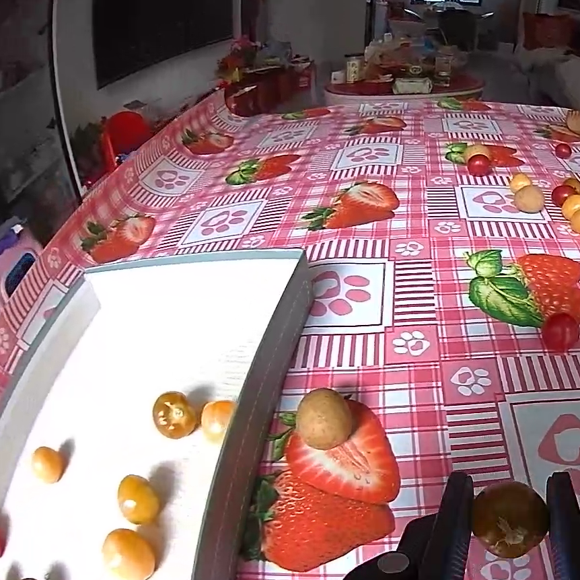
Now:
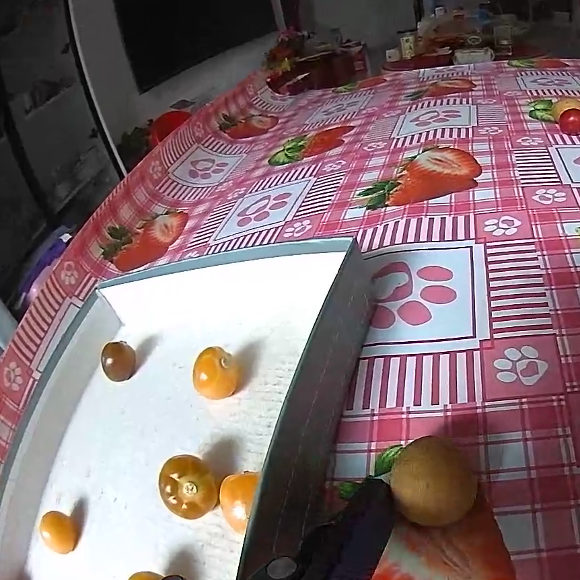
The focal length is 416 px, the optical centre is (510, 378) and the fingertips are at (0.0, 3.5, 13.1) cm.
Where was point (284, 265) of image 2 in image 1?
[249, 266]
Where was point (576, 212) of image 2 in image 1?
[466, 240]
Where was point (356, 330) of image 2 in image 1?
[300, 317]
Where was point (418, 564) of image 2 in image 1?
[335, 465]
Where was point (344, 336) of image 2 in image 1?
[292, 318]
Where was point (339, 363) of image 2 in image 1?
[288, 335]
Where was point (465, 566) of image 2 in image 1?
[366, 466]
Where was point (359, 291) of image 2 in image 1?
[303, 289]
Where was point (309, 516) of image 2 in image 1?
[262, 436]
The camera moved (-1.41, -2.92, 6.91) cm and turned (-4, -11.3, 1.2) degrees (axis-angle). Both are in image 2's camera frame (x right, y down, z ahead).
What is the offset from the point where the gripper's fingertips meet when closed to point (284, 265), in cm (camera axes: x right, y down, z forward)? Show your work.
Match in image 1: (249, 266)
Lens distortion: too large to triangulate
Depth by eye ≈ 15.8 cm
Right of the camera ≈ -9.9 cm
Down from the camera ≈ -4.9 cm
From the fingertips = (right, down, depth) - fingertips = (-9.9, -4.9, 15.8) - (0.0, 3.5, 13.1) = (-9.9, -8.4, 2.7) cm
Between the fingers? no
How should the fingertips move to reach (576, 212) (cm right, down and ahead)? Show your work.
Match in image 1: (466, 240)
Lens distortion: too large to triangulate
Depth by eye ≈ 21.7 cm
Right of the camera ≈ 3.7 cm
Down from the camera ≈ -9.3 cm
From the fingertips = (right, down, depth) - fingertips = (3.7, -9.3, 21.7) - (0.0, 3.5, 13.1) = (3.7, -12.8, 8.6) cm
Between the fingers? no
